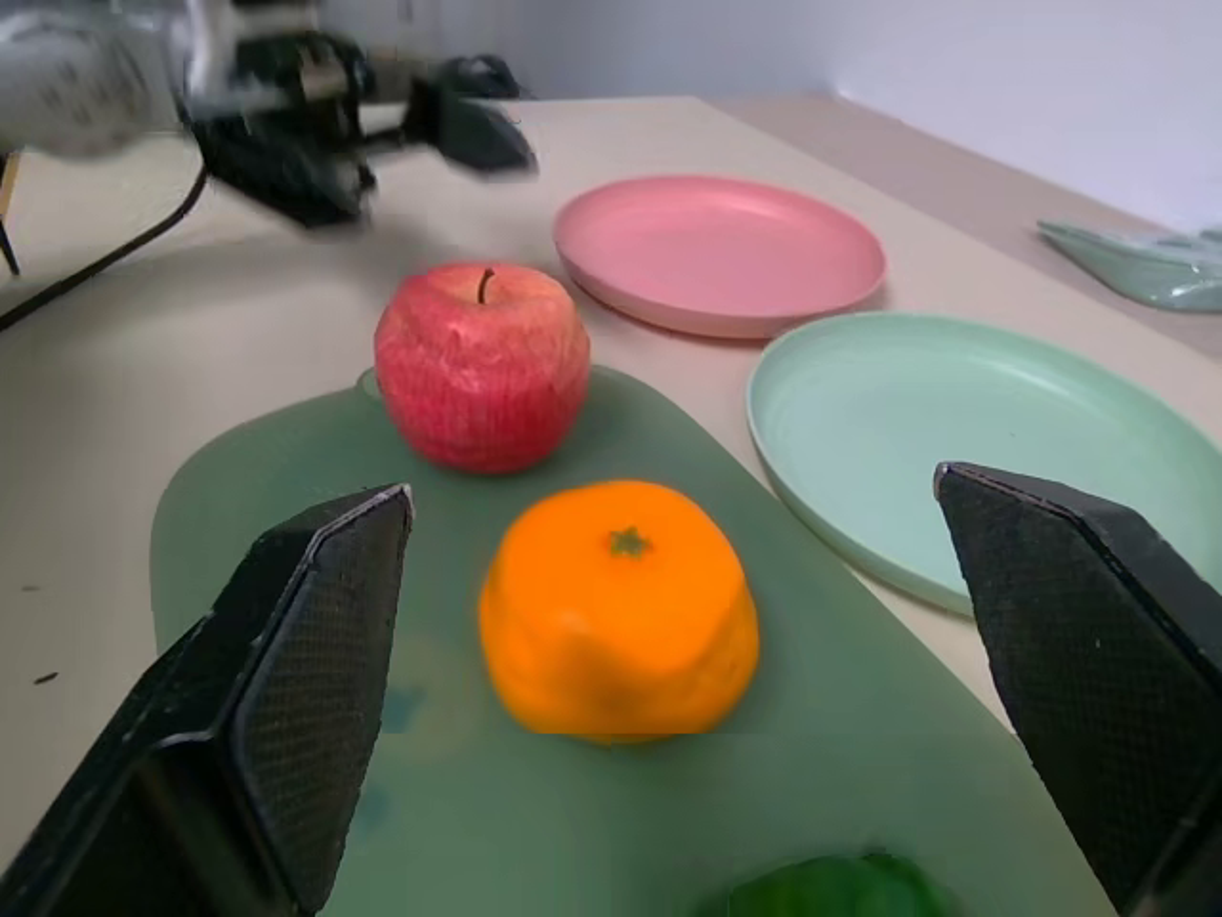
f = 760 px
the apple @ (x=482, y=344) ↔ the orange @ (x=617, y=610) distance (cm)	10.7
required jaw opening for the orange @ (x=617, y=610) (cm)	7.3
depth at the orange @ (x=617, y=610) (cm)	18.3
